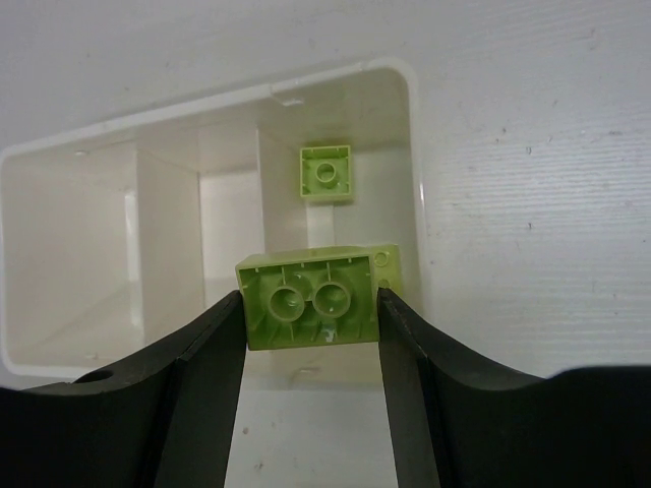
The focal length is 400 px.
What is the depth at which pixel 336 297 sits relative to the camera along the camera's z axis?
144mm

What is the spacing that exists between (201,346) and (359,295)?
0.07m

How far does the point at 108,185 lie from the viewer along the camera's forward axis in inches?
12.18

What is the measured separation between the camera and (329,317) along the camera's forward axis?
0.460 feet

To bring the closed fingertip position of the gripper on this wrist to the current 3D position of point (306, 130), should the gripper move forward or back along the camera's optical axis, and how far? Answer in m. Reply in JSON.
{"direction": "forward", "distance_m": 0.080}

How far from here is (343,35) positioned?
272 millimetres

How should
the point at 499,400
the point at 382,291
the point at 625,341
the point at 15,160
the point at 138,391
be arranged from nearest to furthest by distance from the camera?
the point at 499,400 < the point at 138,391 < the point at 382,291 < the point at 625,341 < the point at 15,160

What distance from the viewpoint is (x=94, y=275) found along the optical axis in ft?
0.99

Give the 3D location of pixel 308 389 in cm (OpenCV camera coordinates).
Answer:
(-1.3, 9.8, 27.6)

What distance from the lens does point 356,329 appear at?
14.4 cm

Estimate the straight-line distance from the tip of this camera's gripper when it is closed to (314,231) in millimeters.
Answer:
125

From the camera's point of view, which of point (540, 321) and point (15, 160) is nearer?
point (540, 321)

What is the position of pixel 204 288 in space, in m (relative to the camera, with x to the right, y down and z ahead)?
(-0.091, 0.031, 0.299)

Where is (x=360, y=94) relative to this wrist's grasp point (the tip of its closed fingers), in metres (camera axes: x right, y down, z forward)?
(0.021, -0.092, 0.041)

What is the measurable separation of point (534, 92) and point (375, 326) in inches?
7.12

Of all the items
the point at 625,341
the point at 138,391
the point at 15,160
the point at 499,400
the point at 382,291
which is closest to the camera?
the point at 499,400

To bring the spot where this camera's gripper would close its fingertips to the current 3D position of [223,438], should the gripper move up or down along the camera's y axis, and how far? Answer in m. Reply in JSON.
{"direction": "down", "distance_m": 0.033}

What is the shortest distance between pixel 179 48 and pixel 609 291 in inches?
13.54

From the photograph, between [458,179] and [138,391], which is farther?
[458,179]

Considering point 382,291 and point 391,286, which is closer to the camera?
point 382,291

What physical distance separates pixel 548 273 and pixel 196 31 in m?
0.31

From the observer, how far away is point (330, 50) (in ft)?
0.90

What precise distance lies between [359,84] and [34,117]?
1.158 ft

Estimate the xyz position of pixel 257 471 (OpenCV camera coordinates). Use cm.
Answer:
(-5.1, 16.3, 28.9)

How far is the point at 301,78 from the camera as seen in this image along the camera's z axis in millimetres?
183

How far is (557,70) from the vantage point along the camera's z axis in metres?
0.23

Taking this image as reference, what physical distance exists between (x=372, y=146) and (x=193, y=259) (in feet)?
0.49
